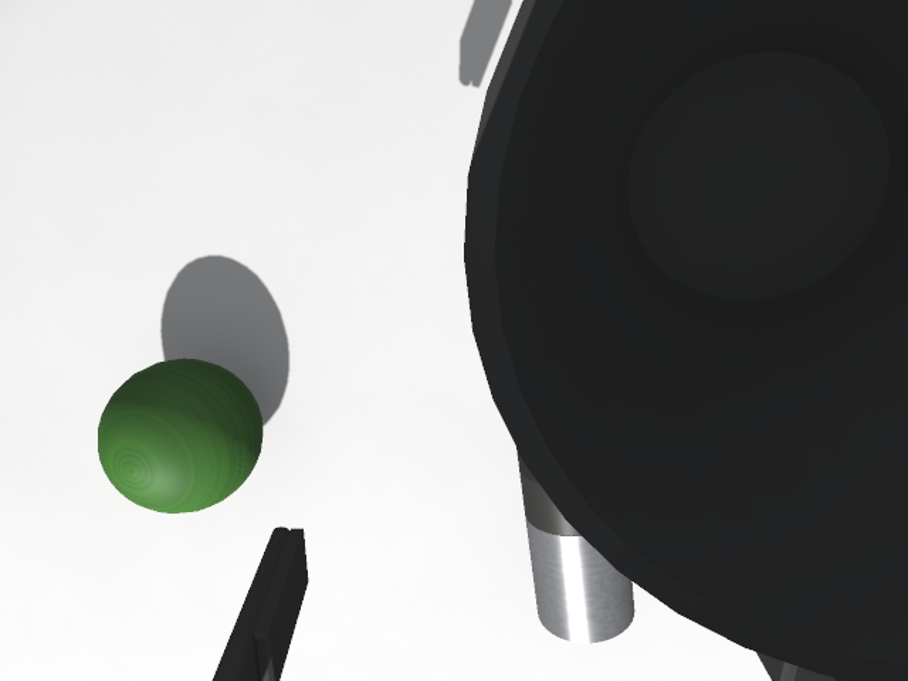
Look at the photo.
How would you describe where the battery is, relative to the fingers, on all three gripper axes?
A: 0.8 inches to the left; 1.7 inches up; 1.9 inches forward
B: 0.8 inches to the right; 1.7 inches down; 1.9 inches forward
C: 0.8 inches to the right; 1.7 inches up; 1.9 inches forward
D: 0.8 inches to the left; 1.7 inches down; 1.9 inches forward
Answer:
B
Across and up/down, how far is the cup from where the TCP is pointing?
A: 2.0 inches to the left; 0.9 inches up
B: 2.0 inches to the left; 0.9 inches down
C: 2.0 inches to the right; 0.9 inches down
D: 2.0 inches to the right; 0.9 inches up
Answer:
D
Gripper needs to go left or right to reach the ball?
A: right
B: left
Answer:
B
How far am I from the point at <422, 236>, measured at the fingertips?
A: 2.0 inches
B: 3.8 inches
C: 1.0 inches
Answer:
B
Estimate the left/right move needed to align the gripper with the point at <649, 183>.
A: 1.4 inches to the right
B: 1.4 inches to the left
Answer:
A
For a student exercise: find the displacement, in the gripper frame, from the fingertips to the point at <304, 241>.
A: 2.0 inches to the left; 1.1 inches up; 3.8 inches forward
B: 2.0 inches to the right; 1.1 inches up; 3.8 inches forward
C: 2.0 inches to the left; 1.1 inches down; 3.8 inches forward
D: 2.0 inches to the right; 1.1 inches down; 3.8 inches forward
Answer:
A
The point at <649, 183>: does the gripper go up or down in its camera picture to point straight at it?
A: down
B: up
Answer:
B
